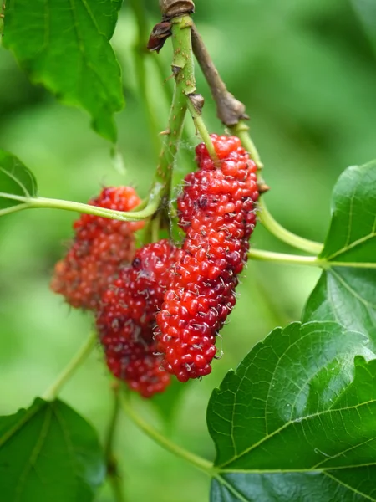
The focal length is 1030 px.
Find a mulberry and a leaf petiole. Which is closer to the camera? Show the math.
Mulberry: pixel (207, 257), depth ~ 12.7 cm
Leaf petiole: pixel (164, 439), depth ~ 15.5 cm
Compare the depths: 12.7 < 15.5
Closer to the camera: mulberry
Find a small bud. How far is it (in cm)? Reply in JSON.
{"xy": [159, 36], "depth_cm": 13.2}
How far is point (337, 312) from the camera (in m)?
0.145
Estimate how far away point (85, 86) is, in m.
0.155
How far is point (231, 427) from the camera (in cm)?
14.0
